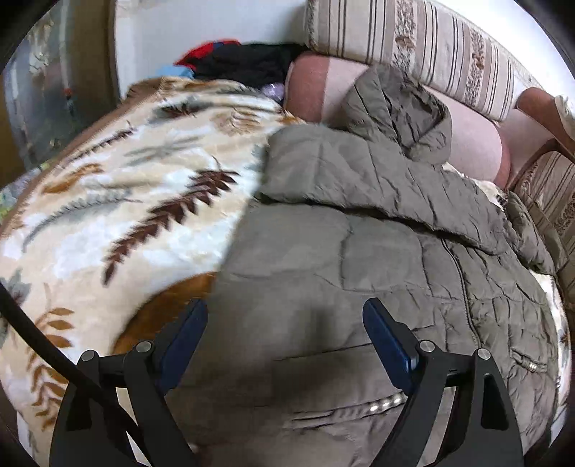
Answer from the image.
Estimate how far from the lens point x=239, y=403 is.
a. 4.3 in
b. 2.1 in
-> a
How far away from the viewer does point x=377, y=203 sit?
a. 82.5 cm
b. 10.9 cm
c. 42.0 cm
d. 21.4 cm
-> d
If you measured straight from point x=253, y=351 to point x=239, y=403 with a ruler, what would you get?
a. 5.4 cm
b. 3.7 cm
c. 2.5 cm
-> b
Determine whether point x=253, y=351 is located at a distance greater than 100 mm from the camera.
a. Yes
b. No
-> a
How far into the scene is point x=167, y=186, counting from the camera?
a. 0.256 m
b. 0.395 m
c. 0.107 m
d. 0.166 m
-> a
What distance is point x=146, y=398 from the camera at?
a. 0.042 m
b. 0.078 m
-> a
